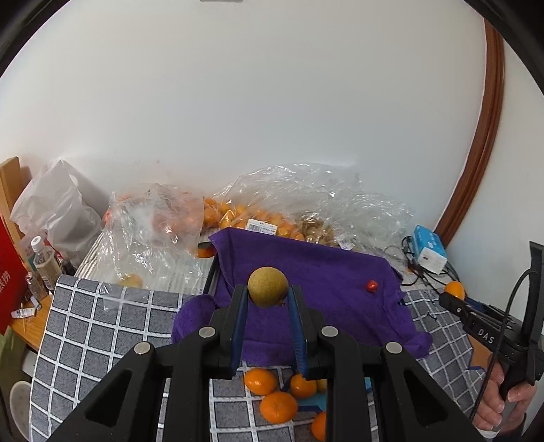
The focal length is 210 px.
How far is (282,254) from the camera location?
0.375m

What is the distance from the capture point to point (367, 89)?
0.375 m

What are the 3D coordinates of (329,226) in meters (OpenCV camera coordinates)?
(0.117, 0.011, 0.430)

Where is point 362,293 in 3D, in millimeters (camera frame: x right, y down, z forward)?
(164, 127, 345)

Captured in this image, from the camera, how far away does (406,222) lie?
0.438 m

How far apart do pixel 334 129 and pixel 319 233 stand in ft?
0.752

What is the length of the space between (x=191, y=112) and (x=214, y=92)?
0.063 metres

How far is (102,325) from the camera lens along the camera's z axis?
0.616ft

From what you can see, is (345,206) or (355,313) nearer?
(355,313)

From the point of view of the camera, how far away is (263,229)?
15.57 inches

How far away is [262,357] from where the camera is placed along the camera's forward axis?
0.206 meters

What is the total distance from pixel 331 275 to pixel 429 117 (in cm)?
49.4

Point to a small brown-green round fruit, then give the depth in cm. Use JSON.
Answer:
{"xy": [268, 286], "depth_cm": 11.4}

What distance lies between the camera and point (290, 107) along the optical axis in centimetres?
39.3

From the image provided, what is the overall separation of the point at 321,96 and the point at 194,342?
1.512 ft

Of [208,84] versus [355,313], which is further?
[208,84]

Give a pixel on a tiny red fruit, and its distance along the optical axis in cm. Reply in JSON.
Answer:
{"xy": [372, 286], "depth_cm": 34.4}

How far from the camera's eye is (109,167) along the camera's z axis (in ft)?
1.318

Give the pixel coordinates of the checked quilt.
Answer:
(96, 343)

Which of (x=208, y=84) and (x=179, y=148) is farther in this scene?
(x=179, y=148)
